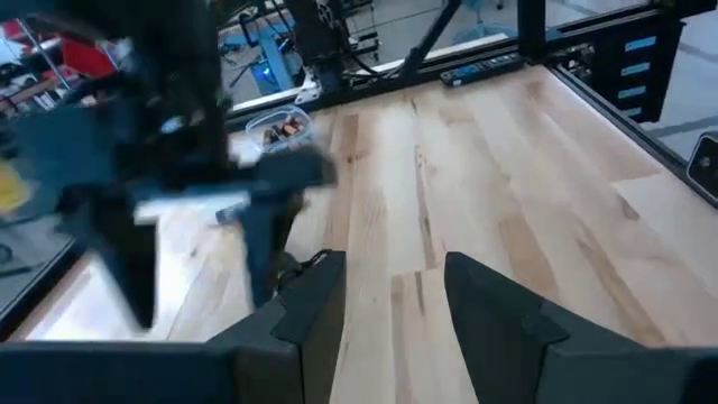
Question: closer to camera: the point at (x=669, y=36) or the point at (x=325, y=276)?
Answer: The point at (x=325, y=276) is the nearer one.

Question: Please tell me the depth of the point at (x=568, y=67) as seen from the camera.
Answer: It's 61.2 cm away.

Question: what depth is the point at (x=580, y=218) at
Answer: 32.1 cm.

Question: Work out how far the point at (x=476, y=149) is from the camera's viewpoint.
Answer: Estimated at 45.4 cm.

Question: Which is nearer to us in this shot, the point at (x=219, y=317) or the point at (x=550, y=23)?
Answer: It's the point at (x=219, y=317).

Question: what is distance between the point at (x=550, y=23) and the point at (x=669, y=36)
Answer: Around 18.5 cm, point to point.

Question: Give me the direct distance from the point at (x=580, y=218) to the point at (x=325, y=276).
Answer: Around 31.0 cm.

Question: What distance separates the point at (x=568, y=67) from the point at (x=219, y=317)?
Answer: Looks like 65.0 cm.

